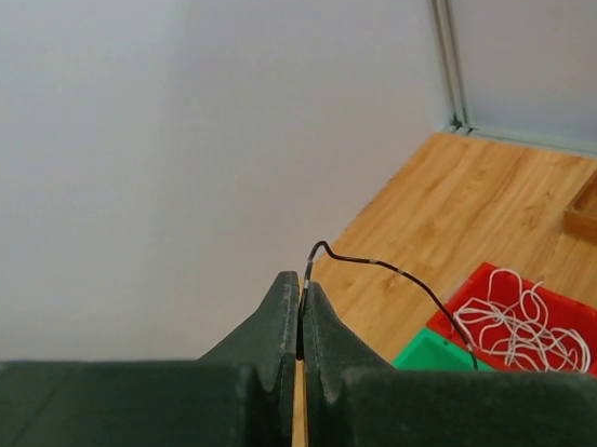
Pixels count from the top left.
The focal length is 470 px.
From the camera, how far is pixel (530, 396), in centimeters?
3.3 centimeters

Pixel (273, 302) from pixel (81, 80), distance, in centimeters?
46.7 centimeters

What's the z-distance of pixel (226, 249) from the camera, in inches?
26.8 inches

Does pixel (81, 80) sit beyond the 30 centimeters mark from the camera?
yes

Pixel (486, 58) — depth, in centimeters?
85.7 centimeters

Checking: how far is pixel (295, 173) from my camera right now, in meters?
0.734 meters

